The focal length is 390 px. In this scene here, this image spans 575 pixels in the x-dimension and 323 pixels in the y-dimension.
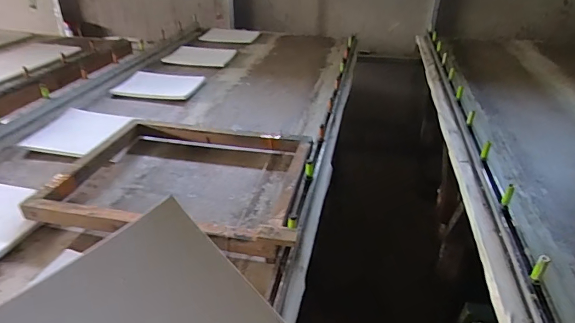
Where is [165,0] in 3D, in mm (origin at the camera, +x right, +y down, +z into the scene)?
(-785, -1035, 2514)

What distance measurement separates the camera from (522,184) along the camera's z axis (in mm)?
869

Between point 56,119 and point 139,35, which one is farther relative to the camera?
point 139,35

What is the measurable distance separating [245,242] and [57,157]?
66.1 cm

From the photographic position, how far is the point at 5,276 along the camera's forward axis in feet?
2.167

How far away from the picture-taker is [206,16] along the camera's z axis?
2458 millimetres

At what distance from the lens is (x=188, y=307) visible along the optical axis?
1.196 feet

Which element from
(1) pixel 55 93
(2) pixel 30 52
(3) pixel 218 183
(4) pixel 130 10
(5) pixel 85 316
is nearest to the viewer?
(5) pixel 85 316

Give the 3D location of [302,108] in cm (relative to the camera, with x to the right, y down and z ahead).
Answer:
(4.8, -16.8, 124.1)

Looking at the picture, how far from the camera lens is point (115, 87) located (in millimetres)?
1374

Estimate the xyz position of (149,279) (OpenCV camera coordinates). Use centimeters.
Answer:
(-13.1, 11.2, 37.1)

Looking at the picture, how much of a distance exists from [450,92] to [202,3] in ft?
5.753

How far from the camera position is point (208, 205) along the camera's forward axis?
83.4cm

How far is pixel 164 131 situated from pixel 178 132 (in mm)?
39

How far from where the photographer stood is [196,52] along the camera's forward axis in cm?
173.0

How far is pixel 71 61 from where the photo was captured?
1.756 m

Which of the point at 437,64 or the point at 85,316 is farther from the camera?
the point at 437,64

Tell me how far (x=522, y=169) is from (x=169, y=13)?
7.606ft

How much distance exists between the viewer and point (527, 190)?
84.9 centimetres

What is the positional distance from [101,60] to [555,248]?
193.0 centimetres

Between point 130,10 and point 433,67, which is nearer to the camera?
point 433,67

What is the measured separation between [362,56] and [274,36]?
778 millimetres

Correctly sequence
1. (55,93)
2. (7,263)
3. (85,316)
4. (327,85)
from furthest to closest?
1. (327,85)
2. (55,93)
3. (7,263)
4. (85,316)
